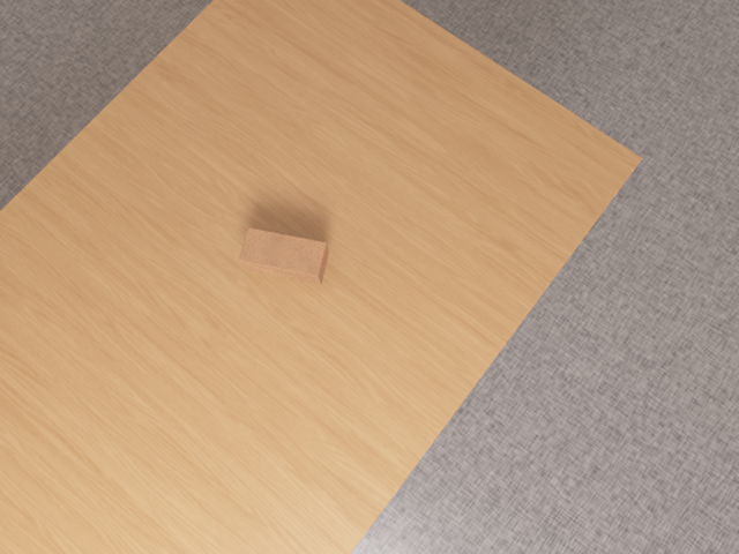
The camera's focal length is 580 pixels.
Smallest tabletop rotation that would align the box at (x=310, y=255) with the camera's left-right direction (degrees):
12
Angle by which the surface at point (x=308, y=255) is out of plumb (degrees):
90
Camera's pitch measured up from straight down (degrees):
15
